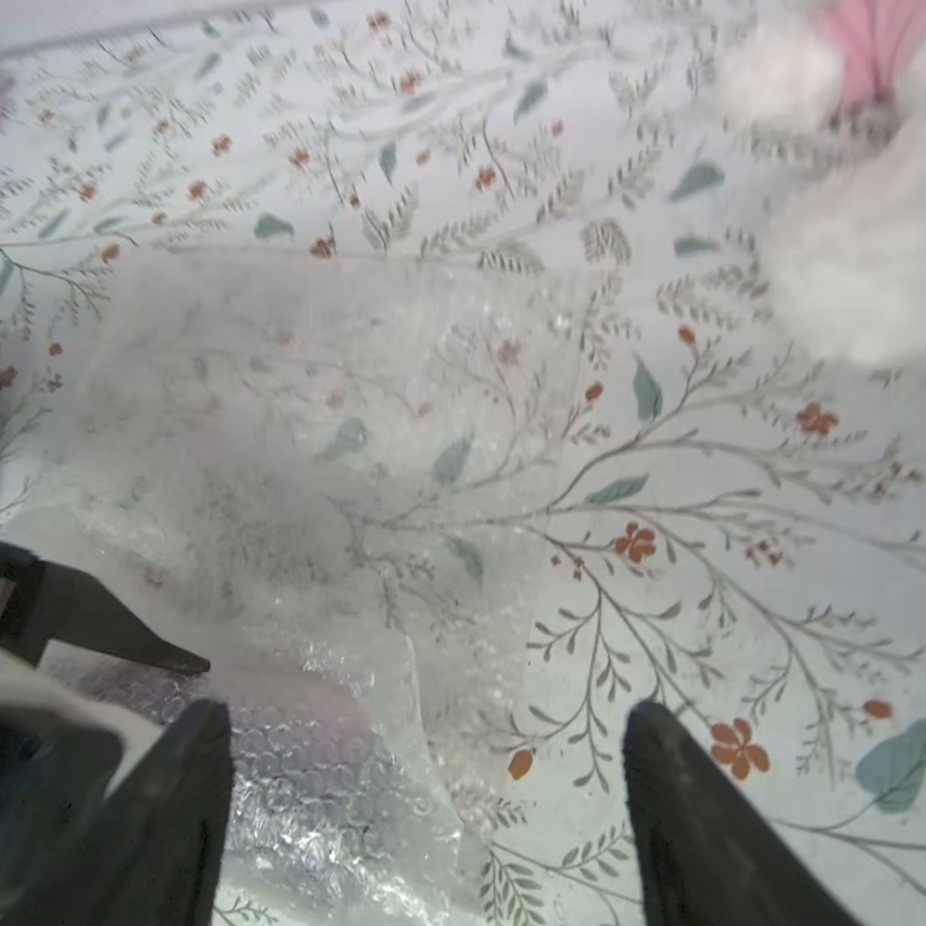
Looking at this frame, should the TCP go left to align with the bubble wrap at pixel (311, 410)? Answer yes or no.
yes
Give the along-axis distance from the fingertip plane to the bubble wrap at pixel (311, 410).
24.0 centimeters
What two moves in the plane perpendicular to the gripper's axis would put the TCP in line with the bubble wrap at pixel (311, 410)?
left: 6.6 centimeters; down: 8.0 centimeters
